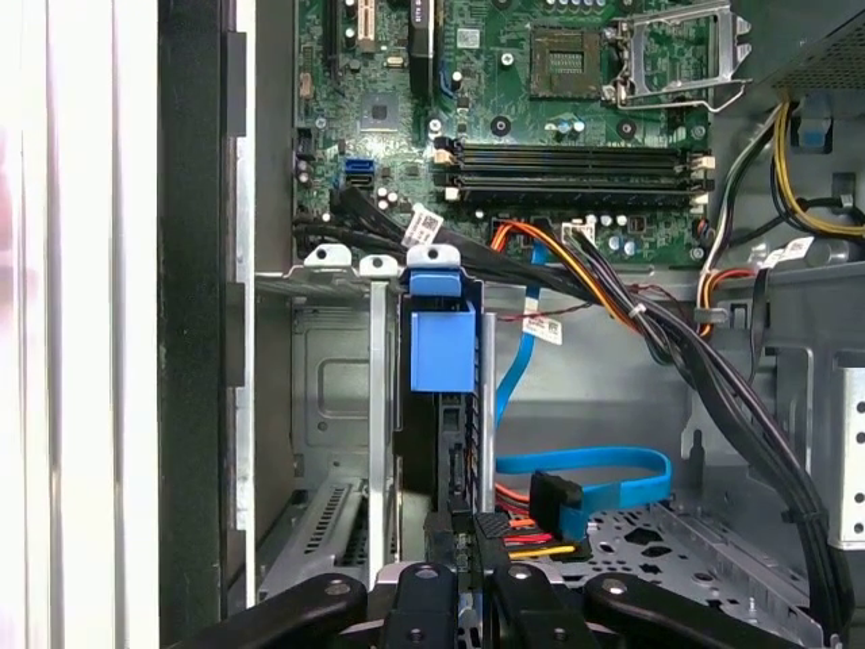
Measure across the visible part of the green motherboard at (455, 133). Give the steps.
Real size: about 23.9 cm
Edges: (302, 133), (708, 133)
Size in pixels = 708 - 302 = 406 px
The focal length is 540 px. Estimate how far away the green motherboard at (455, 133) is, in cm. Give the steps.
Distance from the camera = focal length * real size / size in pixels = 540 * 23.9 / 406 = 31.8 cm
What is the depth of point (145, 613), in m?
0.336
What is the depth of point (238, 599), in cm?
16.5
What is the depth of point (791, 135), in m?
0.330
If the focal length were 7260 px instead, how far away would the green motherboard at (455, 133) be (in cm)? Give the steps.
Distance from the camera = focal length * real size / size in pixels = 7260 * 23.9 / 406 = 427.4 cm
